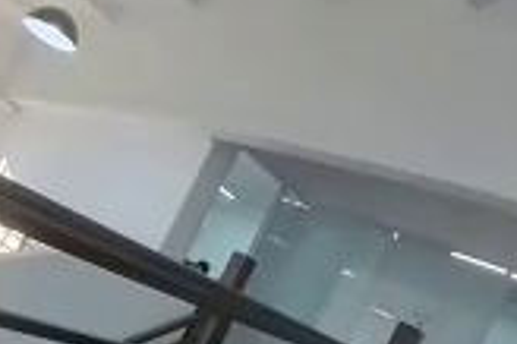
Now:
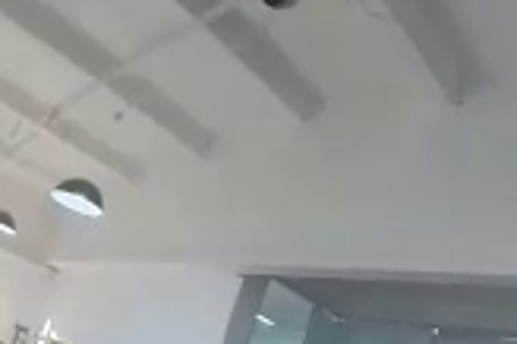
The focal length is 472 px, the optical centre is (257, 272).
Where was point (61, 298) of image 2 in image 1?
[20, 137]
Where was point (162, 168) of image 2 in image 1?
[147, 14]
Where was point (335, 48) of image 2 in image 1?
out of view
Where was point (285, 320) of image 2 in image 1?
[248, 195]
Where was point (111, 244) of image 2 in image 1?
[80, 86]
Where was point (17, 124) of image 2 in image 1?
out of view
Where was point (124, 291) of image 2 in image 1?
[87, 138]
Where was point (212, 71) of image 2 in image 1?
out of view
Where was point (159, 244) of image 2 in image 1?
[131, 93]
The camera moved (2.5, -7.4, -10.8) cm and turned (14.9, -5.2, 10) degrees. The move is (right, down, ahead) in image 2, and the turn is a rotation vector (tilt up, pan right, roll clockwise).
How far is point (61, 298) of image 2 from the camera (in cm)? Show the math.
Match in image 1: (20, 137)
Lens distortion: too large to triangulate
Depth ≈ 695.0 cm
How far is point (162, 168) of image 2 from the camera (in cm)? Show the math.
Match in image 1: (147, 14)
Lens distortion: too large to triangulate
Depth ≈ 606.7 cm
